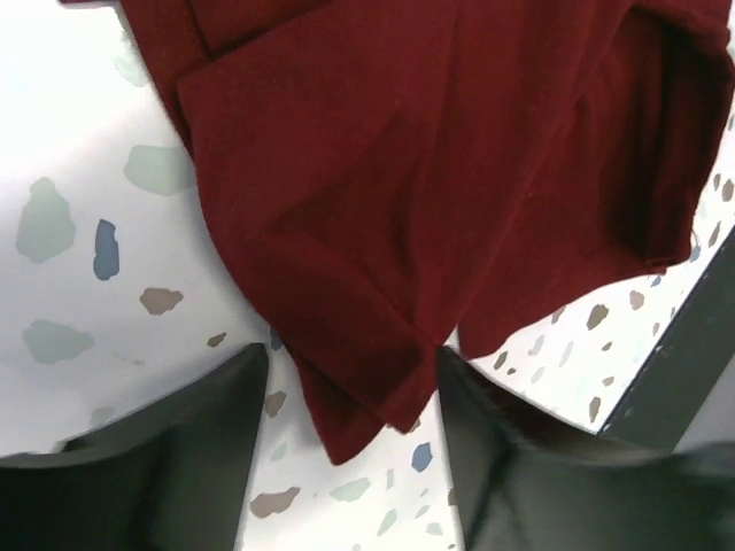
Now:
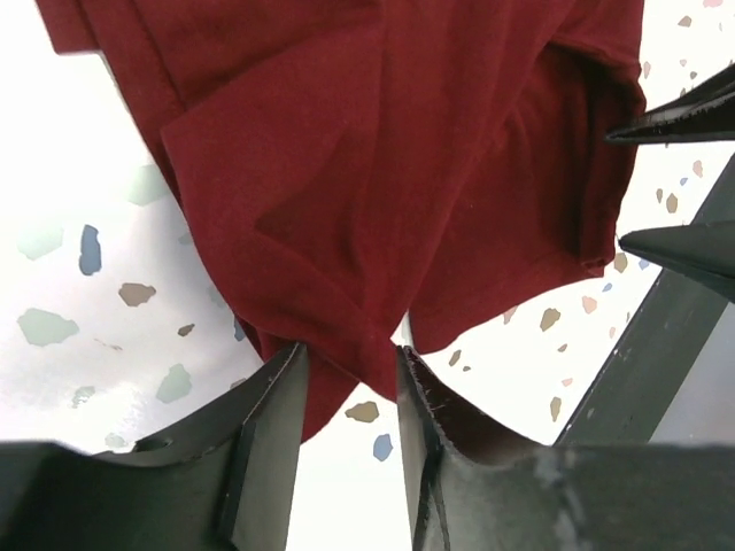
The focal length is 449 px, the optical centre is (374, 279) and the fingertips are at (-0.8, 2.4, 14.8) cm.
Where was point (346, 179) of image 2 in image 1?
[404, 166]
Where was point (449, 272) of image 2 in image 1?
[502, 269]
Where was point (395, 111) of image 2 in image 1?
[461, 86]
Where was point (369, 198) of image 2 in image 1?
[427, 188]
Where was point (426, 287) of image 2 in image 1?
[478, 286]
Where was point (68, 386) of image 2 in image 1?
[82, 408]
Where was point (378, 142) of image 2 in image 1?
[441, 122]
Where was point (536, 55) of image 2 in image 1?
[621, 22]
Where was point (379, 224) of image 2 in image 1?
[437, 218]
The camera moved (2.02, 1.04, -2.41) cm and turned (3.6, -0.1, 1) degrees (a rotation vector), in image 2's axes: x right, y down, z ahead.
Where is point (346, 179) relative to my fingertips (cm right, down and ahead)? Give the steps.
Match in image 1: (404, 166)
Lens distortion: small
Without the rotation = (404, 166) rotated by (-3.6, 0.1, -1) degrees = (403, 195)
Disparity in x = 403 - 346 = 57 px
Pixels from centre = 403 - 374 = 29 px
Depth = (focal length × move right - pixels from centre × move ahead) / disparity = (449 × 2.02 - 29 × (-2.41)) / 57 = (906.98 - (-69.89)) / 57 = 976.87 / 57 = 17.1 cm
Right of the camera = (x - centre x) × depth / focal length = (346 - 374) × 17.1 / 449 = -1.1 cm
Down from the camera = (y - centre y) × depth / focal length = (179 - 279) × 17.1 / 449 = -3.8 cm
Offset = (right, down, depth) - fingertips = (-1.1, -3.8, 17.1) - (-0.8, 2.4, 14.8) = (-0.3, -6.2, 2.3) cm
Between the fingers? no
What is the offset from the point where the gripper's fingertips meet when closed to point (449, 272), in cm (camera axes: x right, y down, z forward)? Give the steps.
Match in image 1: (502, 269)
Lens distortion: small
Without the rotation = (502, 269) rotated by (-3.6, 0.1, -1) degrees = (503, 295)
Disparity in x = 503 - 449 = 54 px
Pixels from centre = 503 - 374 = 129 px
Depth = (focal length × move right - pixels from centre × move ahead) / disparity = (449 × 2.02 - 129 × (-2.41)) / 54 = (906.98 - (-310.89)) / 54 = 1217.87 / 54 = 22.6 cm
Right of the camera = (x - centre x) × depth / focal length = (449 - 374) × 22.6 / 449 = 3.8 cm
Down from the camera = (y - centre y) × depth / focal length = (272 - 279) × 22.6 / 449 = -0.4 cm
Offset = (right, down, depth) - fingertips = (3.8, -0.4, 22.6) - (-0.8, 2.4, 14.8) = (4.6, -2.8, 7.8) cm
Between the fingers? no
